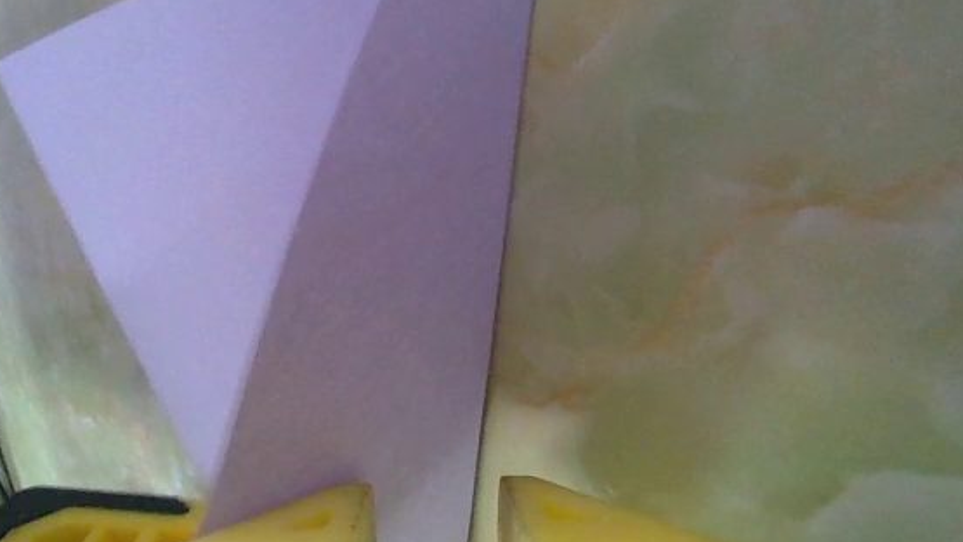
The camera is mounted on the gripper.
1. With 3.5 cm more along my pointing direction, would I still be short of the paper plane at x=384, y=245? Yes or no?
No
